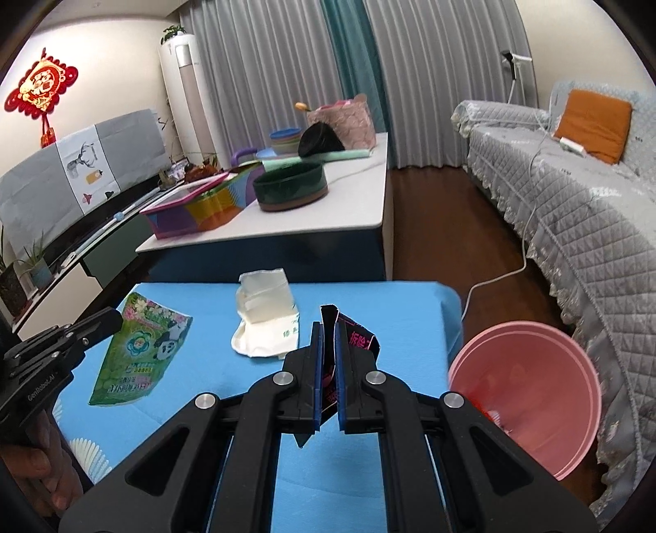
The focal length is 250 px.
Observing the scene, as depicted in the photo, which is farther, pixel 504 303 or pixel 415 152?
pixel 415 152

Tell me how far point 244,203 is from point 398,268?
0.624 m

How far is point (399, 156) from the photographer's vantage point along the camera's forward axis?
1.921m

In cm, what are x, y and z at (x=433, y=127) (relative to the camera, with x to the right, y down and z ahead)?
(86.8, -115.7, 169.6)

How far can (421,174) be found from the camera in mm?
1804

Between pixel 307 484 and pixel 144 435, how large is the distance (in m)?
0.233

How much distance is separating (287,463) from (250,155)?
0.976 meters

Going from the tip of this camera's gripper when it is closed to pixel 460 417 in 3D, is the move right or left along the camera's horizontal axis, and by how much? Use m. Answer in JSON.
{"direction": "right", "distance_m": 0.038}

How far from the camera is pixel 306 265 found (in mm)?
399

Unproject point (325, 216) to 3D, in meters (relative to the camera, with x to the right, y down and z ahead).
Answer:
(-0.004, -0.082, 0.385)

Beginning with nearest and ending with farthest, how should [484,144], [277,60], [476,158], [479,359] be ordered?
[479,359], [484,144], [476,158], [277,60]

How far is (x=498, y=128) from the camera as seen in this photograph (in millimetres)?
1045

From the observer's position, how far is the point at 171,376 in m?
0.300

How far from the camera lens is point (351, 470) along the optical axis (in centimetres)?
17.6

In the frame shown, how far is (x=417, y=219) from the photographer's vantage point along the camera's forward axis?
120.8 centimetres

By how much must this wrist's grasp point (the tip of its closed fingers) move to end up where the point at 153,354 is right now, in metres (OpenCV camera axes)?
(-0.153, 0.037, 0.042)

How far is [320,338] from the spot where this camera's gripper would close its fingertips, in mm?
26

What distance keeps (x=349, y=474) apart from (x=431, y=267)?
2.706ft

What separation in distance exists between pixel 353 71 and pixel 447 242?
1.561 meters

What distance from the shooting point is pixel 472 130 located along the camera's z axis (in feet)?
3.778

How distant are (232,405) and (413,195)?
1.597m

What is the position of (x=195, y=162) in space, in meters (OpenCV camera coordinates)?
(-1.084, -0.874, 1.731)

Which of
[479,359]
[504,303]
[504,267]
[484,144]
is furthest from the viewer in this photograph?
[484,144]

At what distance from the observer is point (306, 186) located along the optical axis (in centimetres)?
42.6

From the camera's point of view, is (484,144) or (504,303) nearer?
(504,303)

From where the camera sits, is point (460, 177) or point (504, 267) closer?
point (504, 267)

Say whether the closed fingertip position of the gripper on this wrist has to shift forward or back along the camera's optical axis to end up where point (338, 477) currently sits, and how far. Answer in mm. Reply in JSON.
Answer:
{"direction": "forward", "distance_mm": 44}
